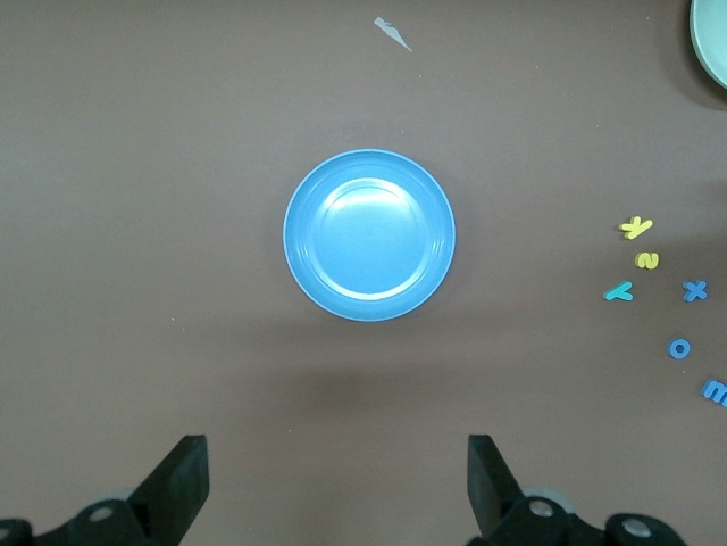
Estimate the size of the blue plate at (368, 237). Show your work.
Real size ≈ 19.9 cm
Opposite edges: (283, 235), (456, 235)
Size in the image = 456 - 283 = 173 px
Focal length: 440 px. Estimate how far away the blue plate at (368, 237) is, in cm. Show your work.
Distance = focal length * real size / size in the image = 440 * 19.9 / 173 = 50.6 cm
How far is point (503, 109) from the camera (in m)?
0.514
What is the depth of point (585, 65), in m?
0.508
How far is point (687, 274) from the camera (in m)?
0.540
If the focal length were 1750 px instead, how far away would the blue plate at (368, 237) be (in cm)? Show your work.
Distance = focal length * real size / size in the image = 1750 * 19.9 / 173 = 201.3 cm
